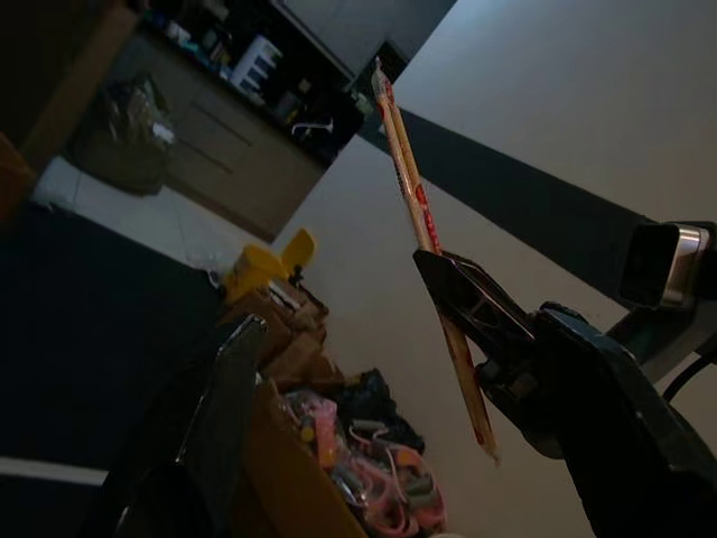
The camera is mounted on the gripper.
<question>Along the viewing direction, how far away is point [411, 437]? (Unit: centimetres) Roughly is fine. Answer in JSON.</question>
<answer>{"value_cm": 124}</answer>
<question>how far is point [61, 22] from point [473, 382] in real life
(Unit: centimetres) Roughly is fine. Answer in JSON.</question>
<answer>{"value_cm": 107}</answer>
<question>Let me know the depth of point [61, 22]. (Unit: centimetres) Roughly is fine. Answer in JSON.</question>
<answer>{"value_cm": 88}</answer>
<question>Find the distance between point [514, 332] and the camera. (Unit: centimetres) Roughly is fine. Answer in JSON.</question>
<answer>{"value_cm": 21}</answer>
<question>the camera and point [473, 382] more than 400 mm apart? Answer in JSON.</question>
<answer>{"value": false}</answer>
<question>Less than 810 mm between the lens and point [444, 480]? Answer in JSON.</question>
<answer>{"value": false}</answer>
